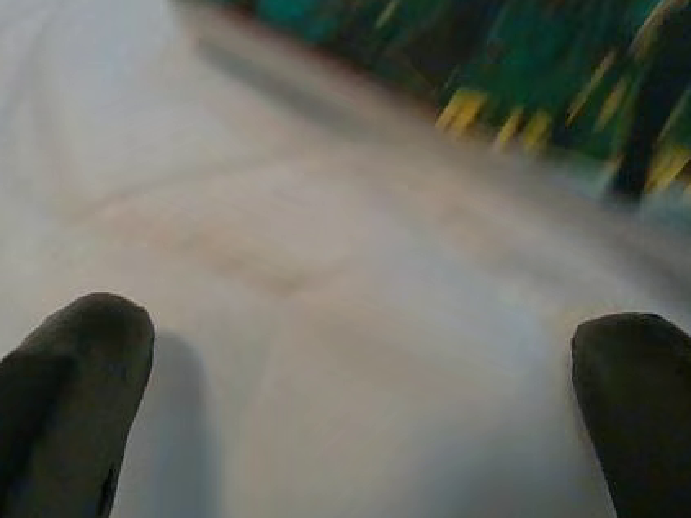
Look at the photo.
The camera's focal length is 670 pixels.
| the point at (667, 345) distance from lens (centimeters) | 8.6 |
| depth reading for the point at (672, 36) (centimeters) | 12.2 |
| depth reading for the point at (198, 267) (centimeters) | 12.8 |
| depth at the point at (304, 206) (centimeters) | 12.9 |
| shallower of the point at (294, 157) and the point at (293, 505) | point at (293, 505) |
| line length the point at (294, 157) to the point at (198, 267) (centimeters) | 2.9 |
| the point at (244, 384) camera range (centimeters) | 11.5 |
